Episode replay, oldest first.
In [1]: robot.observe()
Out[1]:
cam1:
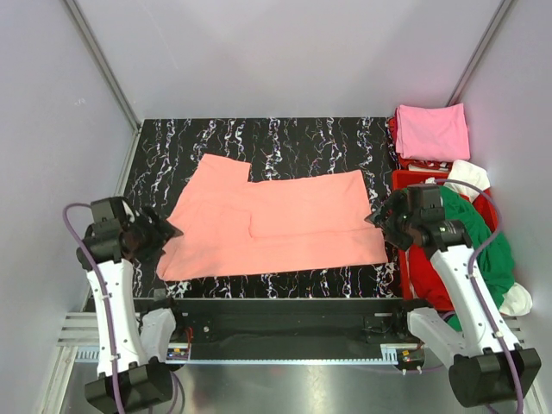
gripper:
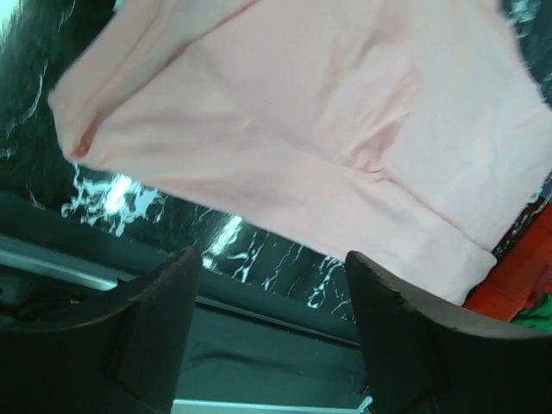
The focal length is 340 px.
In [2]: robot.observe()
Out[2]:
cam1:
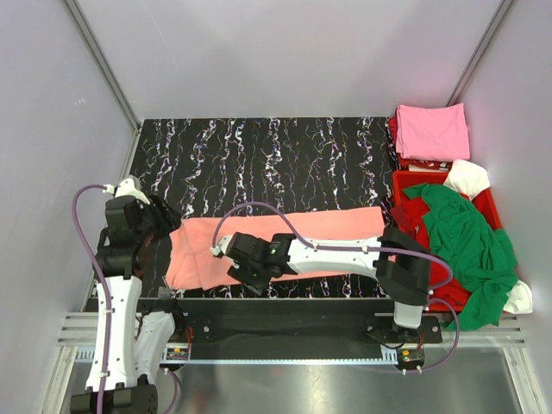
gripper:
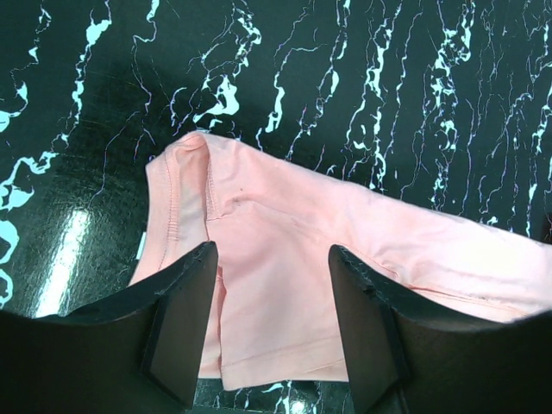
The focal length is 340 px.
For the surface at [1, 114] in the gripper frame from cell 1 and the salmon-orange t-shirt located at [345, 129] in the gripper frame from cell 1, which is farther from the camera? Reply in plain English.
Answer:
That would be the salmon-orange t-shirt located at [345, 129] in the gripper frame from cell 1.
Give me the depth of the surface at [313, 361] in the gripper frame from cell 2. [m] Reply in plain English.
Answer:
Depth: 0.354 meters.
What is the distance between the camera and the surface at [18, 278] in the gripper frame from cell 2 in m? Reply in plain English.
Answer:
Roughly 0.264 meters from the viewpoint.
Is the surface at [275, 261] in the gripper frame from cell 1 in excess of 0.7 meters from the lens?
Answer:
no
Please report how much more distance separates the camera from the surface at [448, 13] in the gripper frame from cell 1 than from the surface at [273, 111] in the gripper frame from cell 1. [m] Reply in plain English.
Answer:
Roughly 0.050 meters farther from the camera.
